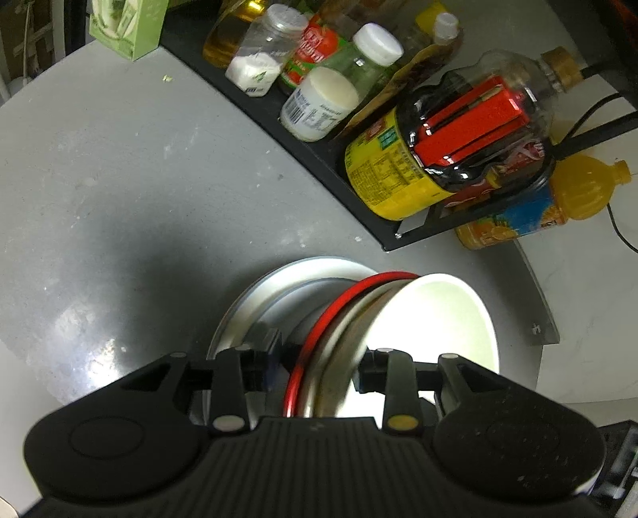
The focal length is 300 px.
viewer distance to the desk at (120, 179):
18.6 cm
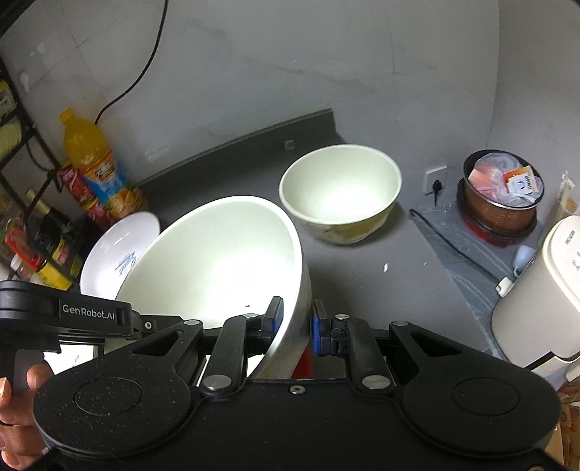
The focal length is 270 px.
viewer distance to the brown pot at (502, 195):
46.4 cm
